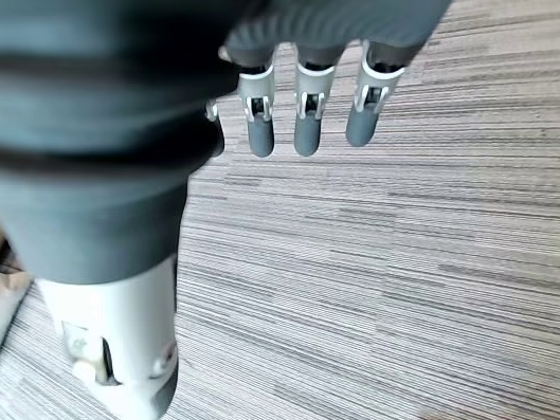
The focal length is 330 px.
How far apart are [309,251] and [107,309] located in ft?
2.049

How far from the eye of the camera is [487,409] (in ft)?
1.580

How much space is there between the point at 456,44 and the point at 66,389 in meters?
1.169

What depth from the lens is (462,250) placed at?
57.4cm

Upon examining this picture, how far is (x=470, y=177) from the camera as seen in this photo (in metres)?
0.611

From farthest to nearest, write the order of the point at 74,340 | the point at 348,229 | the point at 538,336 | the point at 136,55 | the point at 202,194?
1. the point at 202,194
2. the point at 348,229
3. the point at 538,336
4. the point at 74,340
5. the point at 136,55

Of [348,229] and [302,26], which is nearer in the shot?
[302,26]

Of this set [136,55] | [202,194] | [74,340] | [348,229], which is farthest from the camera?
[202,194]

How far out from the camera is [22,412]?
2.569ft

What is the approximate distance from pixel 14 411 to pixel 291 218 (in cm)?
88.7

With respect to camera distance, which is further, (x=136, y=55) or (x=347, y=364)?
(x=347, y=364)

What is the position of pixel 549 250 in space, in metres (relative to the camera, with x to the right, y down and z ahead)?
(0.388, 0.059, 0.529)

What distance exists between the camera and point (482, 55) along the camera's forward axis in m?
0.688

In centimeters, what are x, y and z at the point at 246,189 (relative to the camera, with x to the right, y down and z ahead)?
(-8.2, -4.8, 79.8)

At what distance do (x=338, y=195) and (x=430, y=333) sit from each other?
0.293m

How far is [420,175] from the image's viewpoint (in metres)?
0.646

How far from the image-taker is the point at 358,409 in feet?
1.753

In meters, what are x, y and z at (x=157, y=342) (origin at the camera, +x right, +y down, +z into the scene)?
(-0.027, 0.030, 0.071)

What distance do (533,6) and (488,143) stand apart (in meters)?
0.297

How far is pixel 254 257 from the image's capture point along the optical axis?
0.716m

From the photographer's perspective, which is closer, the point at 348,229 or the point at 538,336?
the point at 538,336

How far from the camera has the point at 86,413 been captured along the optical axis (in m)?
0.718

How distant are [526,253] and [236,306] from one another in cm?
49.5
